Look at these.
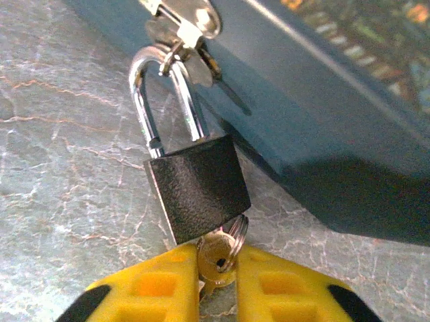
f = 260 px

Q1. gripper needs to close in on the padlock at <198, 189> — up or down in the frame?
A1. Up.

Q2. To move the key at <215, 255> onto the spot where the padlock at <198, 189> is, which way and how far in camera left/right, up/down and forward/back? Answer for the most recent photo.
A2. 0 inches left, 1 inch up, 0 inches back.

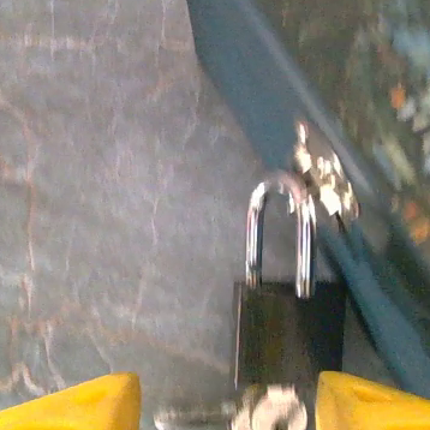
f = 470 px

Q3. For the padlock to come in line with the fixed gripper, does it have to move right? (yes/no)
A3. No.

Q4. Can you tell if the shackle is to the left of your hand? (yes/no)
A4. No.

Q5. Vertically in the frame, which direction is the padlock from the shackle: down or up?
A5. Down.

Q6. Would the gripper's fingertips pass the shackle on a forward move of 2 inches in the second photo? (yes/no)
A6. Yes.

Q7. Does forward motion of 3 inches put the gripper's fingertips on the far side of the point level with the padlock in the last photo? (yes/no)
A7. Yes.

